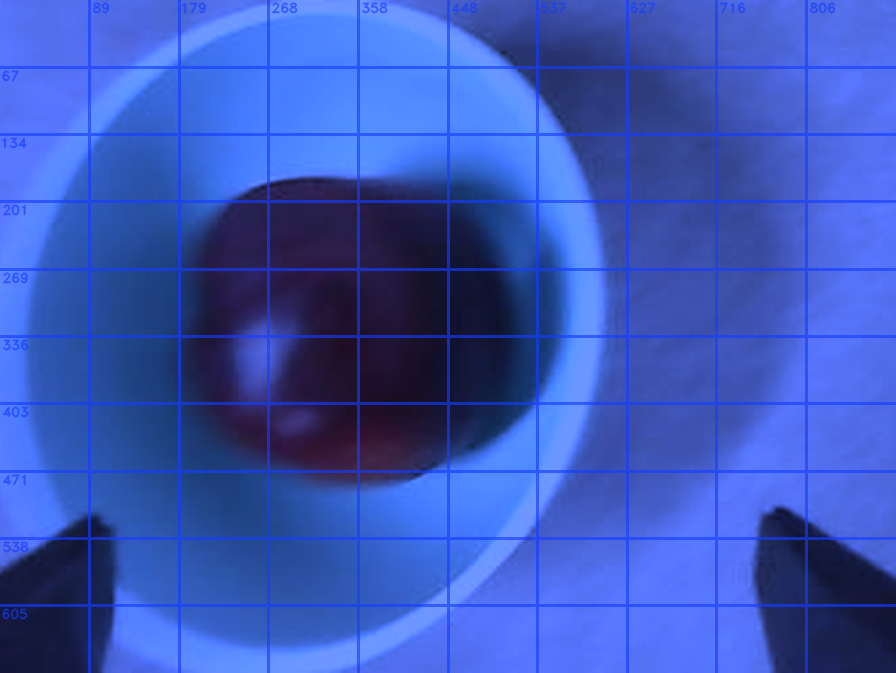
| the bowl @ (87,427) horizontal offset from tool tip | 2.9 inches to the left |
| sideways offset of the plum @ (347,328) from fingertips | 0.6 inches to the left |
